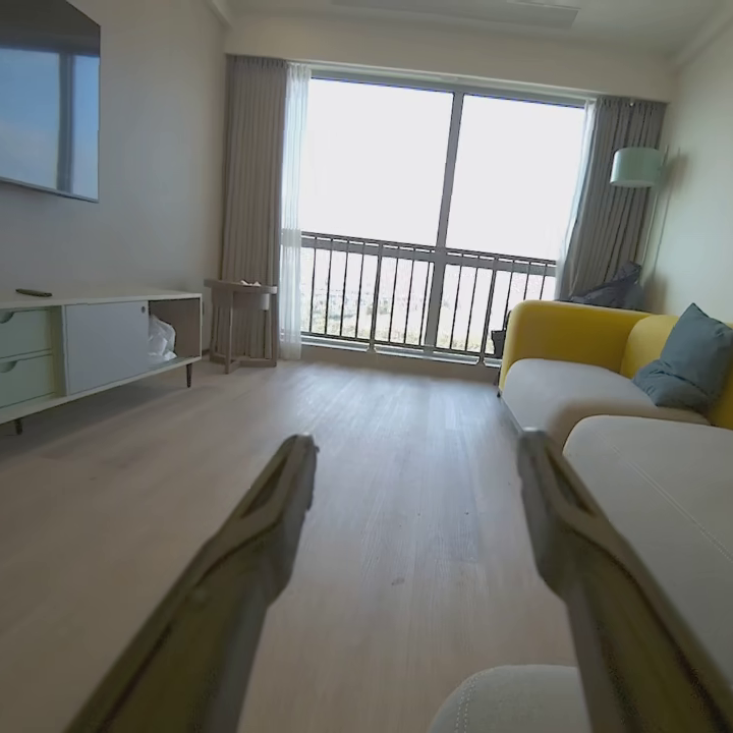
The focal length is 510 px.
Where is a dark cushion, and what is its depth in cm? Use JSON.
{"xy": [682, 378], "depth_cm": 169.0}
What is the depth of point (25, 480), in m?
1.425
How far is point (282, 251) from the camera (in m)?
3.264
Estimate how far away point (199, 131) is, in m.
2.863
